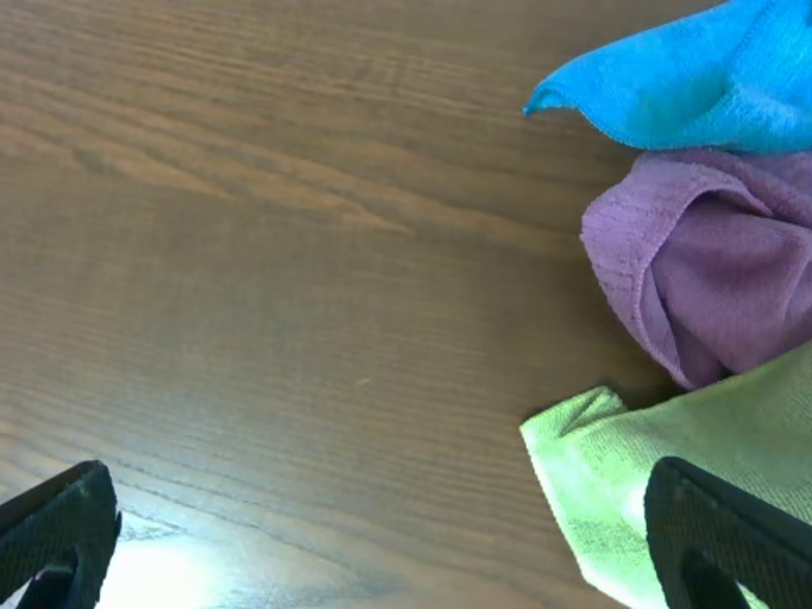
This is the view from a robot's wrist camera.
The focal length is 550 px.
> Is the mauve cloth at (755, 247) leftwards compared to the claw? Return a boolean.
false
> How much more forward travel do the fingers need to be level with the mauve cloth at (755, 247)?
Around 0.169 m forward.
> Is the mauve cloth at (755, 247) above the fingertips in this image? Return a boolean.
True.
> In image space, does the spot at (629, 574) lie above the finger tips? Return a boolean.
False.
